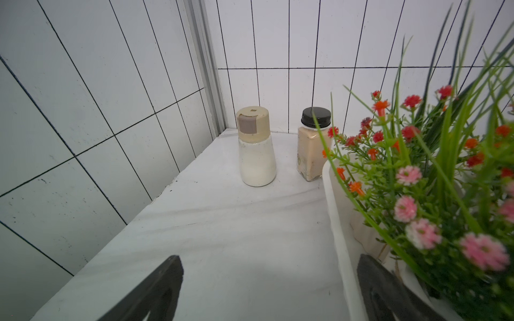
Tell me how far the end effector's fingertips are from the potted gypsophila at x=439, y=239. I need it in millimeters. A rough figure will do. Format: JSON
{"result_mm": 74}

